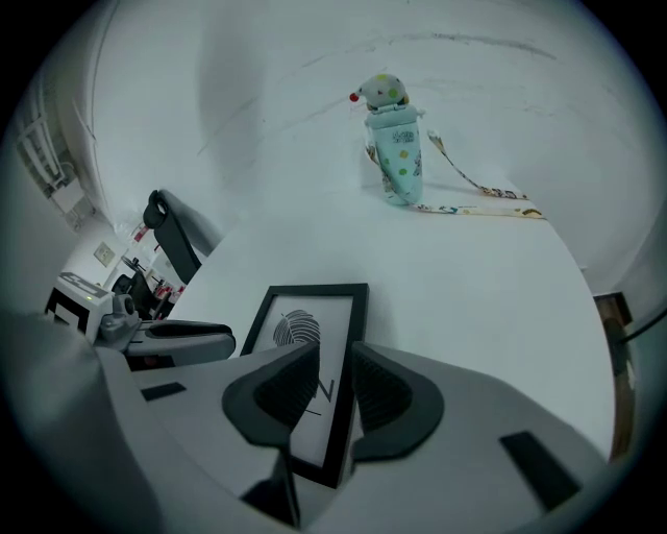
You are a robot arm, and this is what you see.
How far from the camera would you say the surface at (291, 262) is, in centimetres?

27.8 centimetres.

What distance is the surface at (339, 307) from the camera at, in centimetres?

17.9 centimetres.

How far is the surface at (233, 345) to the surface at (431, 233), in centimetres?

29.4 centimetres.

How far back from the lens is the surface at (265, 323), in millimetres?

198 millimetres.

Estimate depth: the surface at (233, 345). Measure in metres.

0.136 metres.

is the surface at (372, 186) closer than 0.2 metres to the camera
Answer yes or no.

No.

